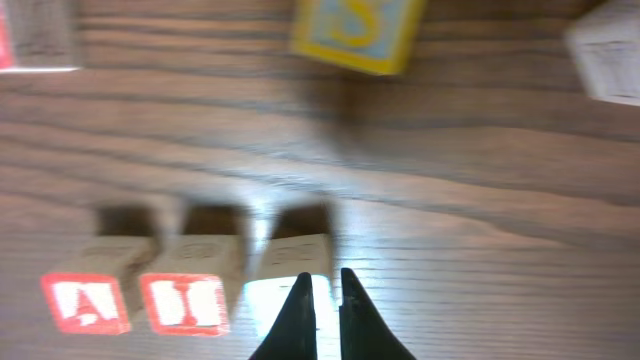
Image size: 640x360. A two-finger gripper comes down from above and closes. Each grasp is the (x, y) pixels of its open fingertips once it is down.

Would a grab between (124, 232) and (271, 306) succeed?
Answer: No

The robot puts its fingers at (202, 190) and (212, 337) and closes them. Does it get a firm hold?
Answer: Yes

